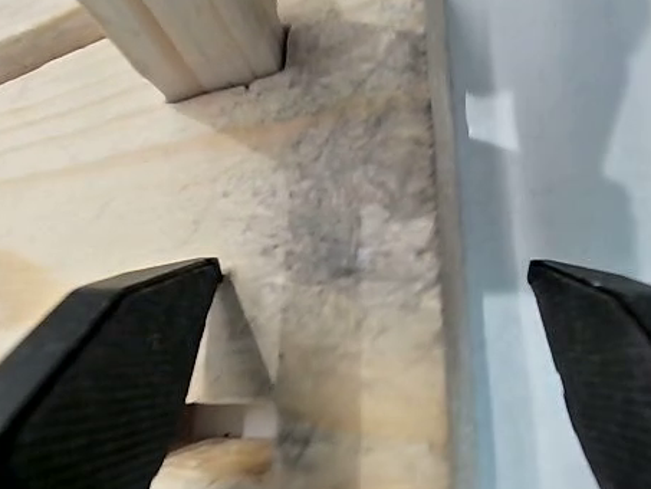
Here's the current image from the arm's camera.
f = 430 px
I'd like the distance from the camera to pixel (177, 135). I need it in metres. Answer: Roughly 0.121m.
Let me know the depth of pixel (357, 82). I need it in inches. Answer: Roughly 4.1in.
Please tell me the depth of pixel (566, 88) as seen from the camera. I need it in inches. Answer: Roughly 5.0in.
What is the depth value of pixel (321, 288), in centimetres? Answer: Roughly 9.1cm.
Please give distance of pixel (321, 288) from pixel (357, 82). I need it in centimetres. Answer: Roughly 5.0cm.
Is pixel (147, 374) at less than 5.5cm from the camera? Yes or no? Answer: No.
